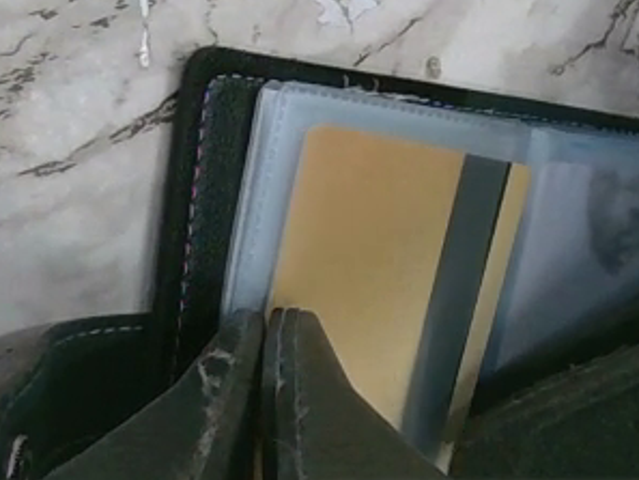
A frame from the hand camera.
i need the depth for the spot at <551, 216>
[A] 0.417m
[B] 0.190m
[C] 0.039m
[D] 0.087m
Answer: B
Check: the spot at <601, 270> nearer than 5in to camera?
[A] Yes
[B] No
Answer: B
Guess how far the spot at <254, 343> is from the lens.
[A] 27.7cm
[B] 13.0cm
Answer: B
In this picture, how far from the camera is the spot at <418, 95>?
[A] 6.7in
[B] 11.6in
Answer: A
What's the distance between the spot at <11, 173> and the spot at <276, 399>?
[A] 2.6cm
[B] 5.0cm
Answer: B
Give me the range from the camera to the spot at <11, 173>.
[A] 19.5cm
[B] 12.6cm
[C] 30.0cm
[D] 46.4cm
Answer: B
